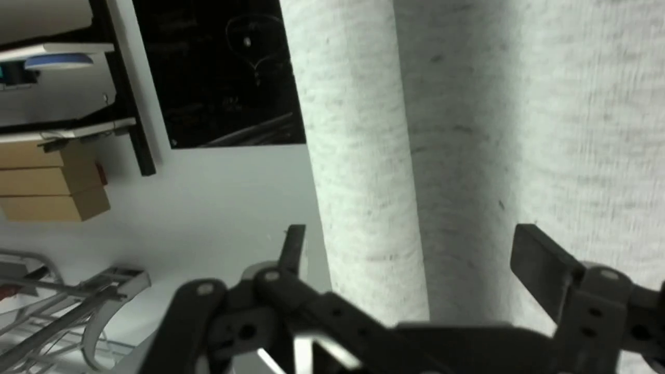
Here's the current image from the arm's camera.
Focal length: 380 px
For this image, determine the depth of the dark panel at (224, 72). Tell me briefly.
Roughly 164 centimeters from the viewpoint.
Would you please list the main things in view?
In view are a light grey curtain-like fabric, a glossy black panel, shelves, brown boxes, a metal rack and the dark gripper.
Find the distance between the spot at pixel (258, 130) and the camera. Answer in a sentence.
That's 167 centimeters.
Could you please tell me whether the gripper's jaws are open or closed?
The gripper's jaws are open, with a wide gap between them.
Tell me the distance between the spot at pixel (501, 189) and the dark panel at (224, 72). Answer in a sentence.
My estimate is 159 centimeters.
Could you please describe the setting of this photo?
It looks like an indoor room with a pale wall and some storage along one side.
